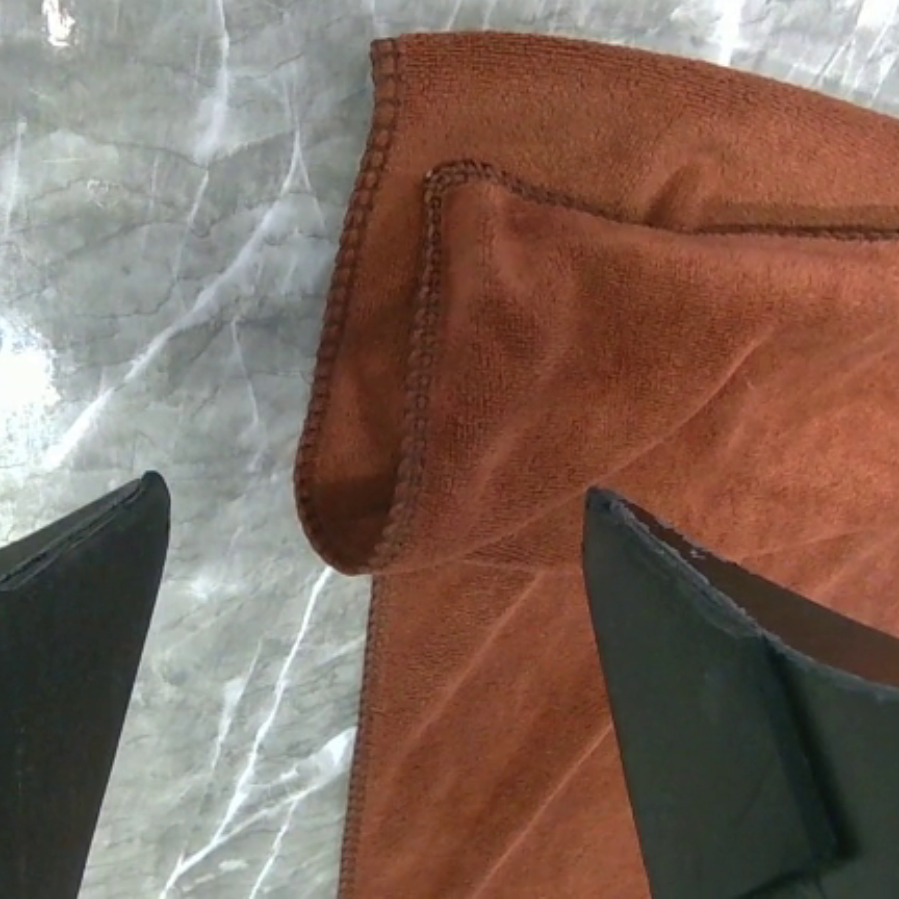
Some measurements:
How much left-right adjustment before the fingers are lined up with the marble?
A: right: 7 cm B: left: 7 cm
B
The towel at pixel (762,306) on the left side of the tool?
A: No B: Yes
A
Would the gripper still be short of the towel after advancing 15 cm in the direction it points?
A: Yes B: No
B
From the fingertips, how far forward (along the gripper axis) is the marble?
A: 19 cm B: 13 cm C: 9 cm D: 6 cm
D
